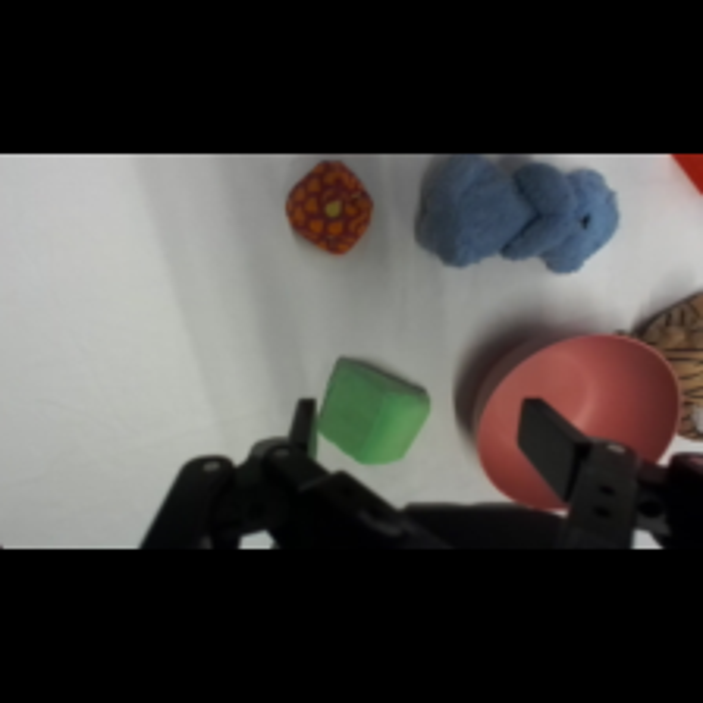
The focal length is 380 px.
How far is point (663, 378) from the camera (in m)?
0.319
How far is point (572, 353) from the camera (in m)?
0.357
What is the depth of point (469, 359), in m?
0.370
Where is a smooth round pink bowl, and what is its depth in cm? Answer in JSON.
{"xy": [619, 390], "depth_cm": 35.9}
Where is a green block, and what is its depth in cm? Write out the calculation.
Location: (371, 415)
Edges: (328, 399), (415, 437)
Span in the image = √((415 − 328)² + (437 − 399)²) = 95 px
Physical span ≈ 9.2 cm
Depth = focal length × physical span / span in the image = 380 × 9.2 / 95 = 36.8 cm
